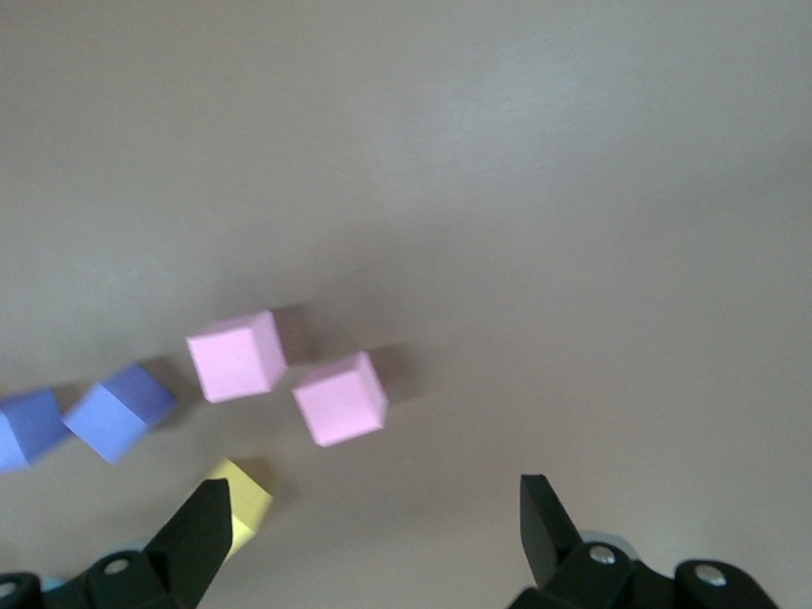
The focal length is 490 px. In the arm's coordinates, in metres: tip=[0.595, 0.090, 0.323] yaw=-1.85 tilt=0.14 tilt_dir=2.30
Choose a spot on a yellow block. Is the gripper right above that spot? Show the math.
Yellow block: pixel (251, 500)
Going straight down, the gripper lands at: (418, 290)
Error right in the picture ~ -0.175 m
Error up in the picture ~ -0.218 m
Picture right, in the arm's axes = (cos(yaw), sin(yaw)) = (cos(-1.85), sin(-1.85)) = (-0.276, -0.961)
Picture up, in the arm's axes = (-sin(yaw), cos(yaw)) = (0.961, -0.276)
Move = error right * picture right + error up * picture up = -0.175 * (-0.276, -0.961) + (-0.218) * (0.961, -0.276) = (-0.161, 0.228) m
Target = tip + move = (0.595, 0.090) + (-0.161, 0.228) = (0.434, 0.318) m
Length of the move = sqrt((-0.161)**2 + 0.228**2) = 0.279 m
Lined up (within 0.02 m)? 0.279 >= 0.02, so no
